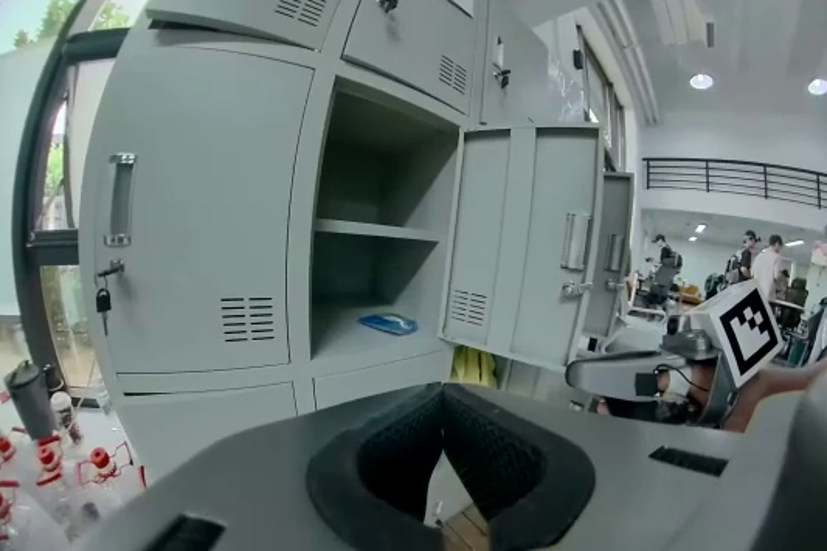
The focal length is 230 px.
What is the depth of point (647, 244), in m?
3.331
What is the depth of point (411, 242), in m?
0.596
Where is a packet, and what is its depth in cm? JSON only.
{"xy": [388, 326], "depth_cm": 46.5}
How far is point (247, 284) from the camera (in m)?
0.252
